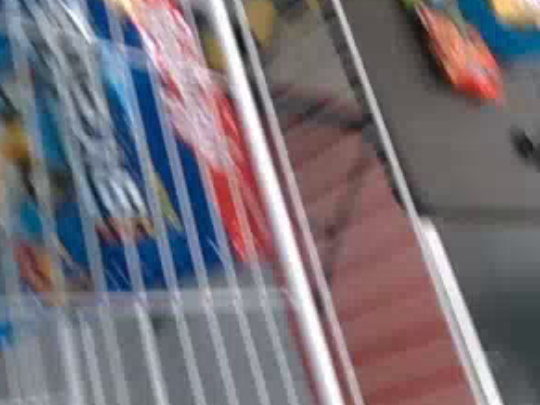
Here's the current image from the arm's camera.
measured depth of the point at 192,34: 530 millimeters
distance the point at 10,4 to the point at 192,34: 125 millimeters
the point at 401,168 depth from viewpoint: 1040 millimeters
distance from camera to the point at 15,75: 488 millimeters
the point at 483,127 distance to camera: 1309 millimeters
lens-to-point at 405,93 distance: 1146 millimeters
the point at 10,4 distance from viewpoint: 493 millimeters
